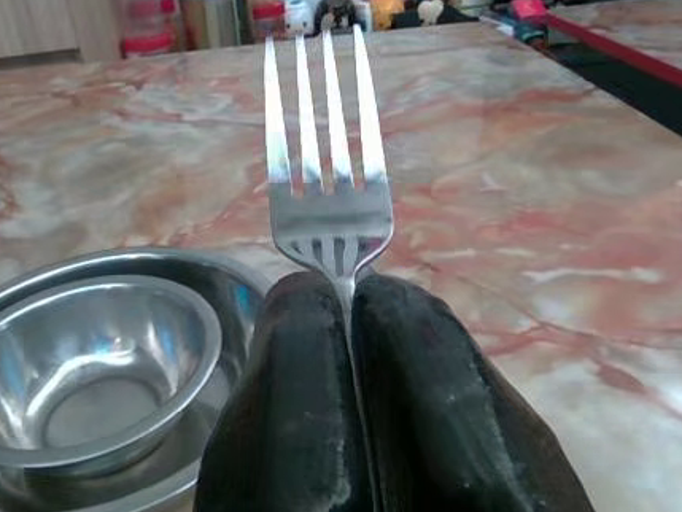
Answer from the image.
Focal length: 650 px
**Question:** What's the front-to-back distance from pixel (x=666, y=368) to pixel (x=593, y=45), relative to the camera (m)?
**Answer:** 0.572 metres

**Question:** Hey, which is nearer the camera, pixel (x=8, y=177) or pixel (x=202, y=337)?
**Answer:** pixel (x=202, y=337)

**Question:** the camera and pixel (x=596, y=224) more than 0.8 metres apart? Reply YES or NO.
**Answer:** NO

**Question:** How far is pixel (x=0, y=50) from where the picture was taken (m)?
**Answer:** 1.002 metres

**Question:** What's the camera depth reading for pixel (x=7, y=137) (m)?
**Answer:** 0.655 metres

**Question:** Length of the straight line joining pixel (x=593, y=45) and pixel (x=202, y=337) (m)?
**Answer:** 0.781 metres

